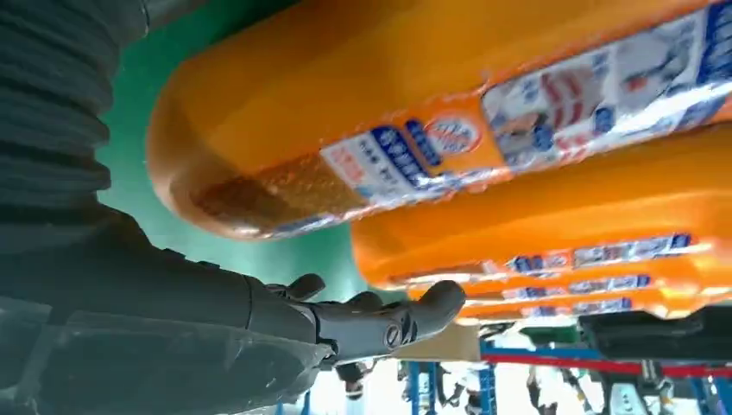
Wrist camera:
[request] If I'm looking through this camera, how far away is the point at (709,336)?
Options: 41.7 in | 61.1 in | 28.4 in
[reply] 28.4 in
